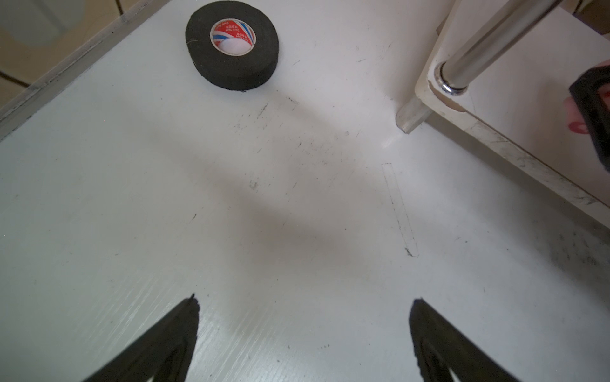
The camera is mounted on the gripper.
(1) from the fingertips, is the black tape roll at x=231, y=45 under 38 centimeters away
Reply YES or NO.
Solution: YES
